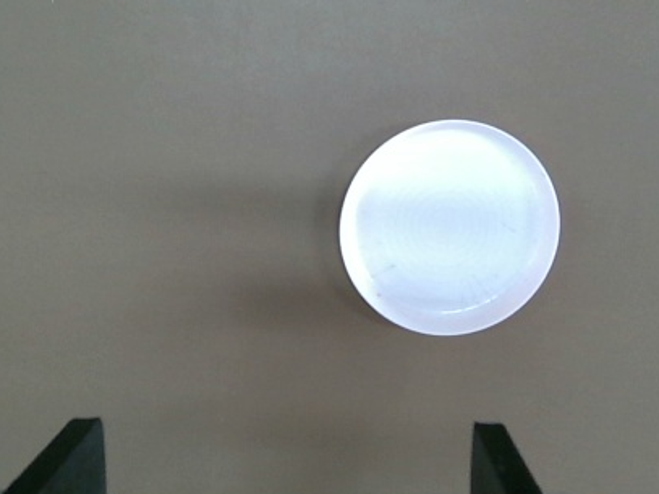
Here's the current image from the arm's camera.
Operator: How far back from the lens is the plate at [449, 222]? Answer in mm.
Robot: Around 541 millimetres.
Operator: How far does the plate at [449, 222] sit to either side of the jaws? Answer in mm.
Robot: 112 millimetres right.
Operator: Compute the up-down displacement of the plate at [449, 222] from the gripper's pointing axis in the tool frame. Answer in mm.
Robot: 5 millimetres up.
